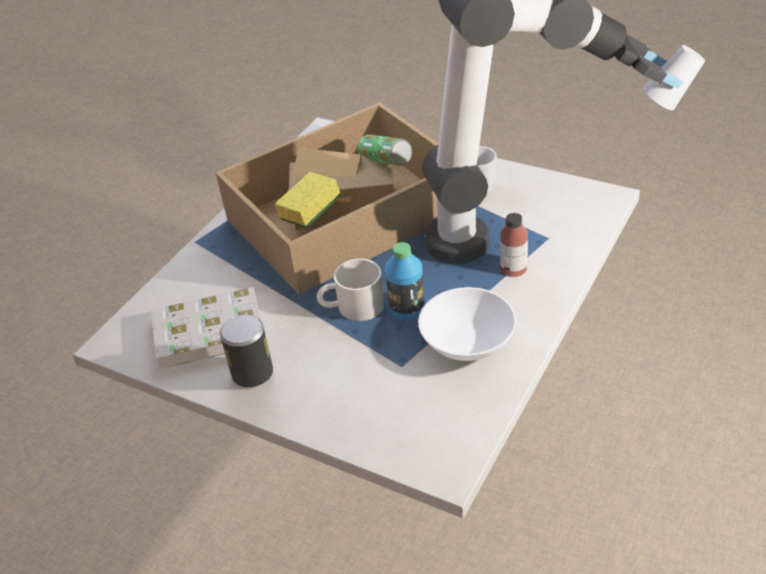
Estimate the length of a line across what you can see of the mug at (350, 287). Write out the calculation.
Actual span: about 10.9 cm
Edges: (350, 260), (350, 319)
Span in the image = 319 - 260 = 59 px
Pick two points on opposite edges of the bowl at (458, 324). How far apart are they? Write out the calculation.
Actual span: about 16.7 cm
Edges: (418, 324), (515, 324)
Span in the image = 515 - 418 = 97 px
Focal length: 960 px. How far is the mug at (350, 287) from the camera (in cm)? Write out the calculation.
Depth = focal length * actual span / span in the image = 960 * 10.9 / 59 = 177.4 cm
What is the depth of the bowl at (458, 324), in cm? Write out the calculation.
Depth = focal length * actual span / span in the image = 960 * 16.7 / 97 = 165.3 cm
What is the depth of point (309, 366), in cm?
166.4
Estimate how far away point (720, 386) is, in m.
2.706
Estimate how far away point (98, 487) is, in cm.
262.3
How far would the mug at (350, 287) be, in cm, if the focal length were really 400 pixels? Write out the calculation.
Depth = focal length * actual span / span in the image = 400 * 10.9 / 59 = 73.9 cm
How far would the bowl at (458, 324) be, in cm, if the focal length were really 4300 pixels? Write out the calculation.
Depth = focal length * actual span / span in the image = 4300 * 16.7 / 97 = 740.3 cm
